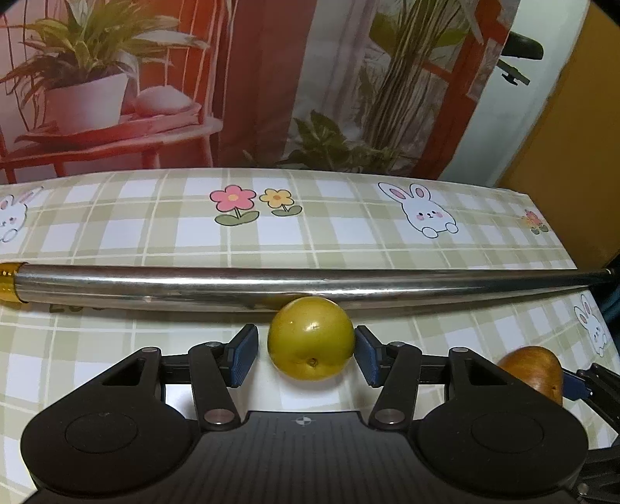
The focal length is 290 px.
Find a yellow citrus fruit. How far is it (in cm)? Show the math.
Pixel: (310, 340)
Edge pixels: (267, 338), (354, 338)
Apparent size = 354 - 267 = 87 px
True size: about 4.5 cm
Depth = focal length * true size / apparent size = 290 * 4.5 / 87 = 15.0 cm
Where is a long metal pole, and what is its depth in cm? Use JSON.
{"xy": [134, 287], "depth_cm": 15.4}
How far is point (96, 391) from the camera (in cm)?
5.7
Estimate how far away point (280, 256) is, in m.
0.221
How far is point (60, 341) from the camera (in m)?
0.138
